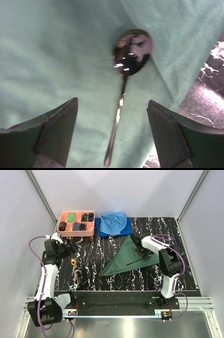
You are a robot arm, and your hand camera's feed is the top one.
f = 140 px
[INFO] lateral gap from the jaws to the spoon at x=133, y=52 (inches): right: 0.8
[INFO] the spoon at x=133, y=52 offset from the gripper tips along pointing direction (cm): 3.1
